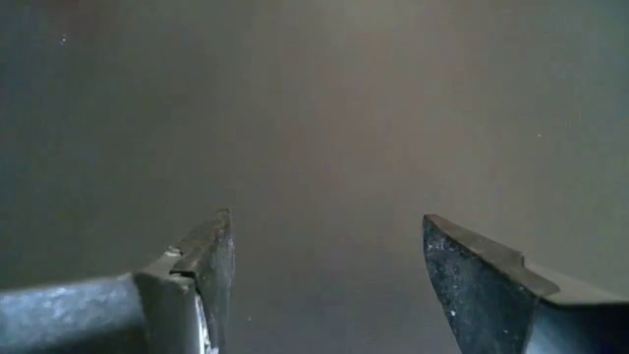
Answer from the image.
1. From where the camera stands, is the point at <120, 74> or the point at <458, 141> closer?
point at <458, 141>
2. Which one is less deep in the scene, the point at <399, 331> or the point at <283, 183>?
point at <399, 331>
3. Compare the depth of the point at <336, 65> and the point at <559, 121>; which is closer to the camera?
point at <559, 121>
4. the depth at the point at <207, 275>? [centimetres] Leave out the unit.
7.4
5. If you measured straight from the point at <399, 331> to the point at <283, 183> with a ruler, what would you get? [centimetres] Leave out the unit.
9.8
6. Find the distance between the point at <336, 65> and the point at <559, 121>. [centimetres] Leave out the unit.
12.8
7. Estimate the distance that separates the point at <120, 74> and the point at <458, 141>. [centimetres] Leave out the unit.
23.8
